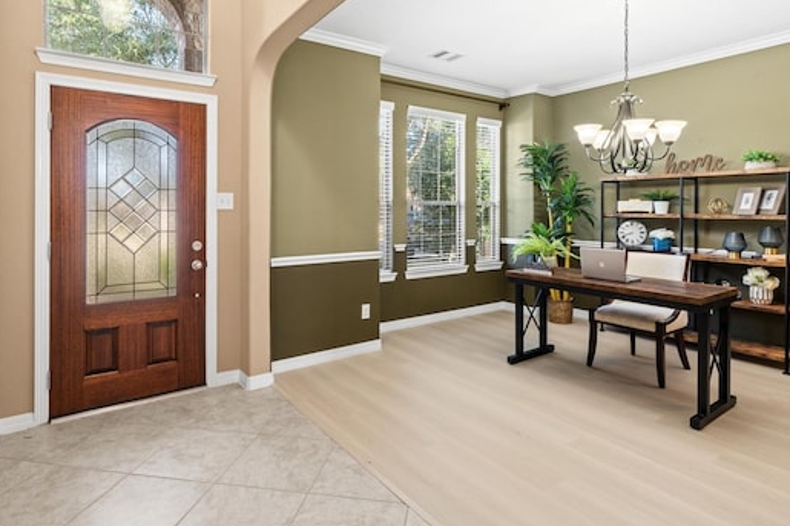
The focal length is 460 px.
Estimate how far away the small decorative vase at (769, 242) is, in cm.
406.1
